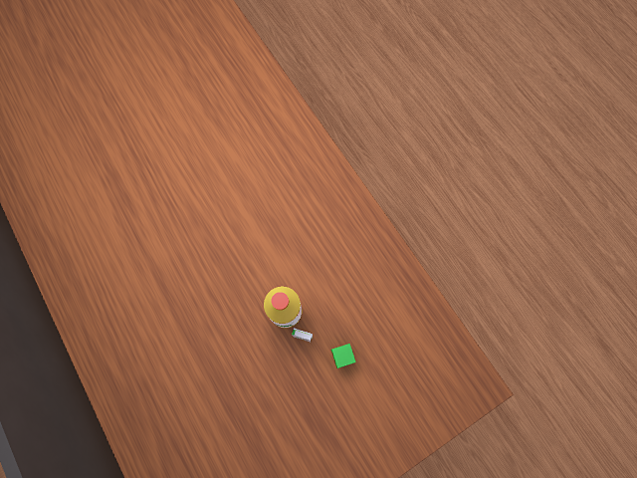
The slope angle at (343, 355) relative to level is 0°.
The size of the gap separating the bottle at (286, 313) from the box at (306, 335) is 1.0 cm.
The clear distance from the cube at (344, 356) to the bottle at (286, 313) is 8.7 cm.
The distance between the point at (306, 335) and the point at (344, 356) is 8.7 cm.
